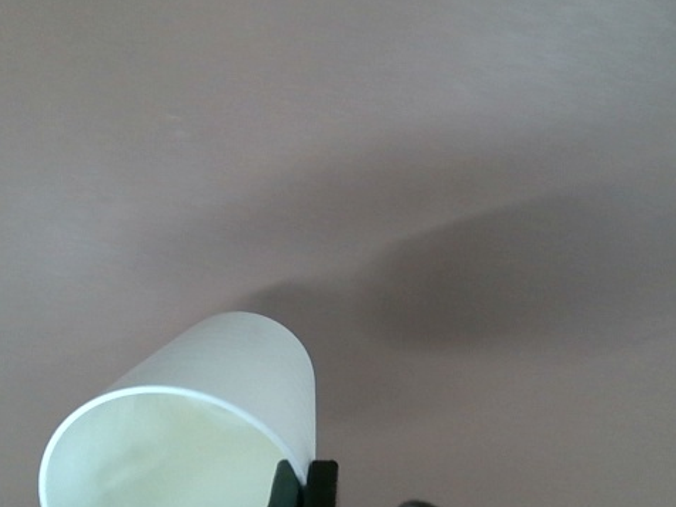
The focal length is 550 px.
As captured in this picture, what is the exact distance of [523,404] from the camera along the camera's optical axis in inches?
10.62

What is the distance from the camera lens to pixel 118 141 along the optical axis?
28.9 cm

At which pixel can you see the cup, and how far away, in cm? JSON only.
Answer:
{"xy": [183, 429], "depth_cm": 20.6}

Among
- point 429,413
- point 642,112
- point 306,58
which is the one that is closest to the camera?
point 642,112

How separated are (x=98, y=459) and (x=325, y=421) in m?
0.15

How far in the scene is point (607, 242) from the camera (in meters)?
0.24

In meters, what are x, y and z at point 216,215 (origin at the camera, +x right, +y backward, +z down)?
(-0.063, -0.286, -0.019)

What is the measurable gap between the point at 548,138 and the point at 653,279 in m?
0.08

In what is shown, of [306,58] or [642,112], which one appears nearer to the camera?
[642,112]

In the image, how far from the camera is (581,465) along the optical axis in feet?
0.89

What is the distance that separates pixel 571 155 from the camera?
0.24 meters

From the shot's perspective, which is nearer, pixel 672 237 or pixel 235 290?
pixel 672 237

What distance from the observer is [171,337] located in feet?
1.02

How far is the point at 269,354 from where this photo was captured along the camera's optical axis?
0.587 ft

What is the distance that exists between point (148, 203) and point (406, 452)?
192 millimetres

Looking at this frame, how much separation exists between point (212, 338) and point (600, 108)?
18.4 cm

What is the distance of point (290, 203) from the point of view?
27.5 cm

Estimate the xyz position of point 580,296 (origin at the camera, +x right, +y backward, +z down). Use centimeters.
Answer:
(11.2, -25.2, 2.0)
